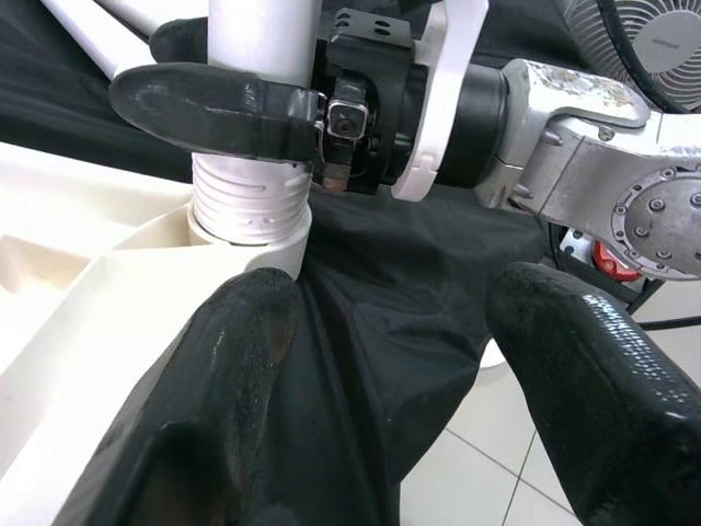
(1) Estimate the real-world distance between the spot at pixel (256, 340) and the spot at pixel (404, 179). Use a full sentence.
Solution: The 3D distance between the spot at pixel (256, 340) and the spot at pixel (404, 179) comes to 0.090 m.
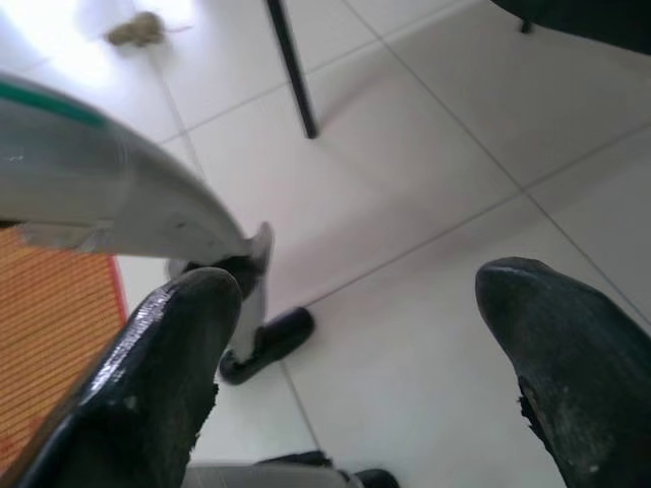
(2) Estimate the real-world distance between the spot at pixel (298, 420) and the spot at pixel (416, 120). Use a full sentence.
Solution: The 3D distance between the spot at pixel (298, 420) and the spot at pixel (416, 120) comes to 0.661 m.
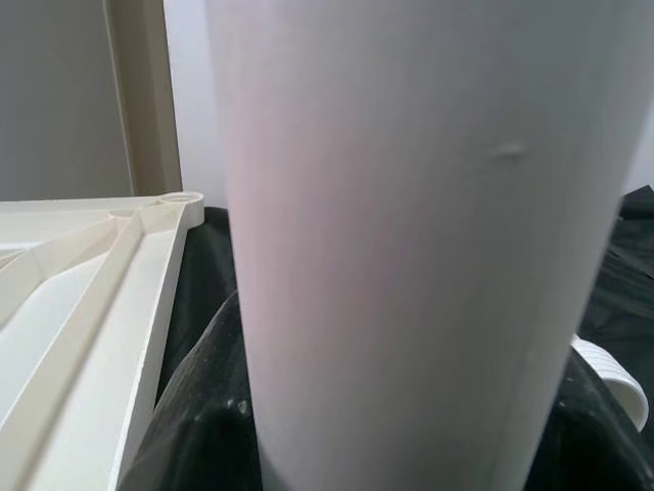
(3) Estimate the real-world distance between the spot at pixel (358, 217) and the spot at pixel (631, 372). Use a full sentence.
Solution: The 3D distance between the spot at pixel (358, 217) and the spot at pixel (631, 372) comes to 0.365 m.
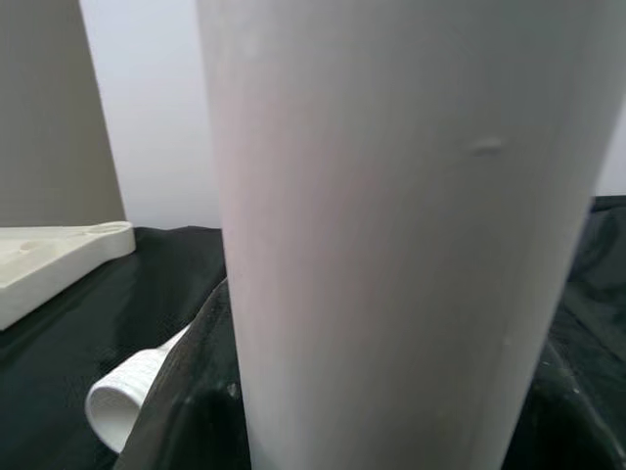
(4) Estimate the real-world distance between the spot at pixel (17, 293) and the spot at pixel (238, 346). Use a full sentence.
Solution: The 3D distance between the spot at pixel (17, 293) and the spot at pixel (238, 346) comes to 0.409 m.
